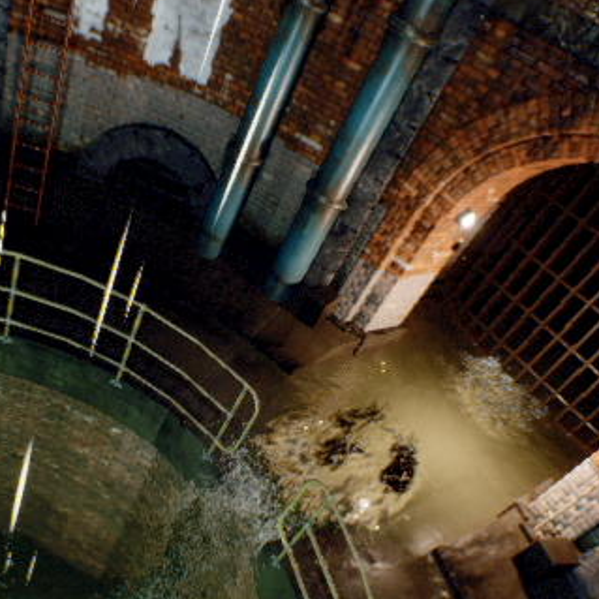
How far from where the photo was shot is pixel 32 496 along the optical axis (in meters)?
9.19

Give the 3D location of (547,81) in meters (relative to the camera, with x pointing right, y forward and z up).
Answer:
(2.63, 7.29, 2.32)

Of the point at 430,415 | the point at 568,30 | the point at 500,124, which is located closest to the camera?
the point at 568,30

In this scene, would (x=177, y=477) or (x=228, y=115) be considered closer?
(x=177, y=477)

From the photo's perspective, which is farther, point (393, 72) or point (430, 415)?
point (430, 415)

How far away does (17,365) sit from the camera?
7.06 meters

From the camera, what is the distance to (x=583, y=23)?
22.7ft

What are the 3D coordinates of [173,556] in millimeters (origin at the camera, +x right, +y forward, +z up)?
(-1844, 8257, -3764)

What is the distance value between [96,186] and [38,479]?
187 inches

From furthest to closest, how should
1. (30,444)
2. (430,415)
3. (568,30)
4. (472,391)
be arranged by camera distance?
(472,391), (430,415), (30,444), (568,30)

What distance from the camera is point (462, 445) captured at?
926 centimetres

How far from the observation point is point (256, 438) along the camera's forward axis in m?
7.35

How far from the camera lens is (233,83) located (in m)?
8.57

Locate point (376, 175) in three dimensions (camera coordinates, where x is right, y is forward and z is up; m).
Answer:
(0.95, 8.34, 1.58)

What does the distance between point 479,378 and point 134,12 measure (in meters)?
7.94

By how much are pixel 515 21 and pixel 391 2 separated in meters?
1.43

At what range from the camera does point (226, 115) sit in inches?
346

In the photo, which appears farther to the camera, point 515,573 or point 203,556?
point 203,556

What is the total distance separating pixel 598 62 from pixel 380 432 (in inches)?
197

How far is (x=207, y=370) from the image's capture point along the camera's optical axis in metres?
7.79

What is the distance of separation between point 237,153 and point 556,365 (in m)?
6.18

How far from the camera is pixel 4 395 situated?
7.73 m

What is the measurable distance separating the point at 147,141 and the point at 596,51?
5584 millimetres
